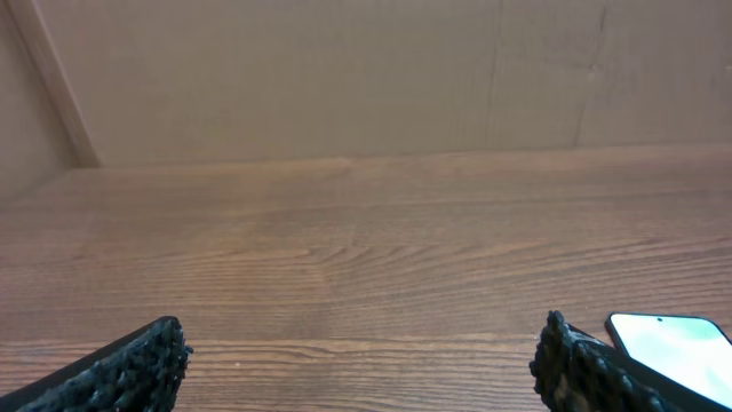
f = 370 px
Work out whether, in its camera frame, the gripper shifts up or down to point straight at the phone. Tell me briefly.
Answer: Shift down, then it points at the phone.
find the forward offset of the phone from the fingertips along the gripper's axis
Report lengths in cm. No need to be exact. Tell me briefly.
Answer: The phone: 12 cm.
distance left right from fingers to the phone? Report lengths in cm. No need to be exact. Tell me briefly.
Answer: Roughly 23 cm right.
